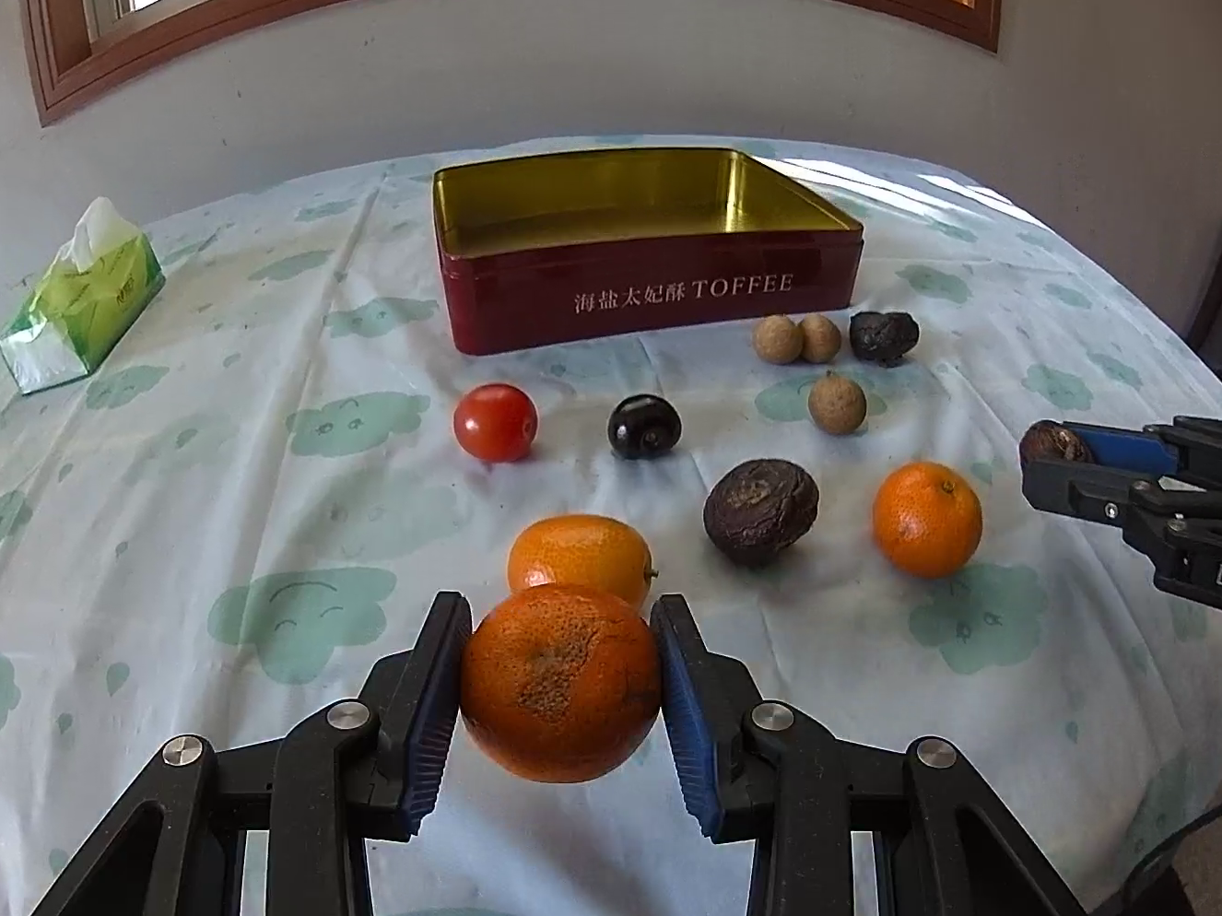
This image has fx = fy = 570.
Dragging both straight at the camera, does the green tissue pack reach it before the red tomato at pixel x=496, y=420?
no
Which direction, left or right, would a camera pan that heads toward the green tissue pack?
left
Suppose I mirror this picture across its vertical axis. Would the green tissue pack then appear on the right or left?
right
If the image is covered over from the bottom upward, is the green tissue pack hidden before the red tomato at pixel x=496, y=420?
no
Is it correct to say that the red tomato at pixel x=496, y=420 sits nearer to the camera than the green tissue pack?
yes
